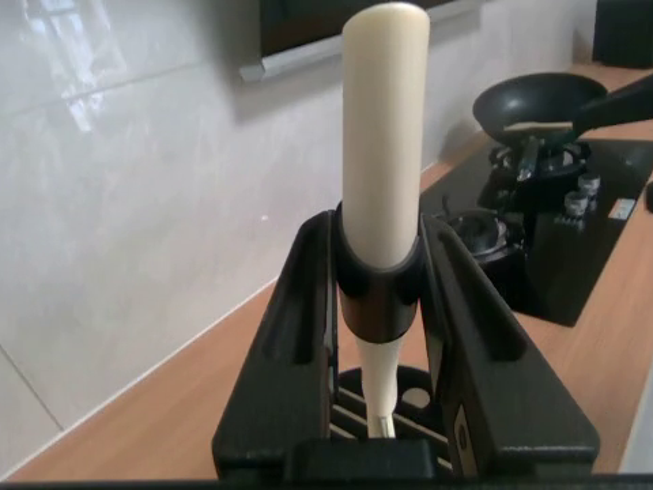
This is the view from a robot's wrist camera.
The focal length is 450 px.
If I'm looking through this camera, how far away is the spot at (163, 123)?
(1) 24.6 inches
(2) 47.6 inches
(1) 24.6 inches

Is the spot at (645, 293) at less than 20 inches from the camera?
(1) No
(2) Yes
(1) No

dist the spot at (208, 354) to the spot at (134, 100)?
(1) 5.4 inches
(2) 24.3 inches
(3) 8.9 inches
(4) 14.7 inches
(4) 14.7 inches

